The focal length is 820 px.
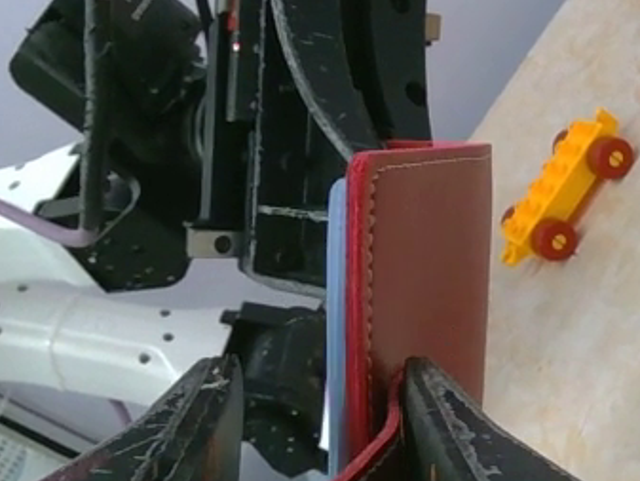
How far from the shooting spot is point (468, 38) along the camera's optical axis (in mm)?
803

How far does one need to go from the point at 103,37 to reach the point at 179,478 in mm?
244

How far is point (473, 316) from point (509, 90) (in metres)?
0.613

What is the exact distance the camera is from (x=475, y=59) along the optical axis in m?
0.811

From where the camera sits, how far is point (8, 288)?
53.0 centimetres

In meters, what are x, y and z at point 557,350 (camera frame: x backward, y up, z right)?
(-0.491, -0.067, 0.144)

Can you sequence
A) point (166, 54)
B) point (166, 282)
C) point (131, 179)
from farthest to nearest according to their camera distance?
point (166, 282)
point (131, 179)
point (166, 54)

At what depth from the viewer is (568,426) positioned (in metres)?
0.447

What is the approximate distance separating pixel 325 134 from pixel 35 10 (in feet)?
1.834

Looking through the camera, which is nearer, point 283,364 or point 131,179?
point 131,179

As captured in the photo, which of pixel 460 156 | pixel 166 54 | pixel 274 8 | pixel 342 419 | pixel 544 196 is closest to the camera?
pixel 342 419

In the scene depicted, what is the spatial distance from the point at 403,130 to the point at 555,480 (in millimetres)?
170

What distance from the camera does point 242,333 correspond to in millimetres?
509

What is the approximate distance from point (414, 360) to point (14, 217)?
0.324m

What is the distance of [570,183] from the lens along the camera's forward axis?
53.4 cm

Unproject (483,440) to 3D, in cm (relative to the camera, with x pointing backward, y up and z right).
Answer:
(-10.0, -2.5, 2.0)

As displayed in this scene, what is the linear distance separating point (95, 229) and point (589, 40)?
46.1cm

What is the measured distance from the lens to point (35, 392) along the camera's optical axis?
2.682 ft

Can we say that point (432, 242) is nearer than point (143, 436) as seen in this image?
No

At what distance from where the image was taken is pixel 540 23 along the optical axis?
815 mm

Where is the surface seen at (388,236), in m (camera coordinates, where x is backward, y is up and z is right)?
(-0.142, 0.001, 0.012)

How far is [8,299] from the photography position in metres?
0.525
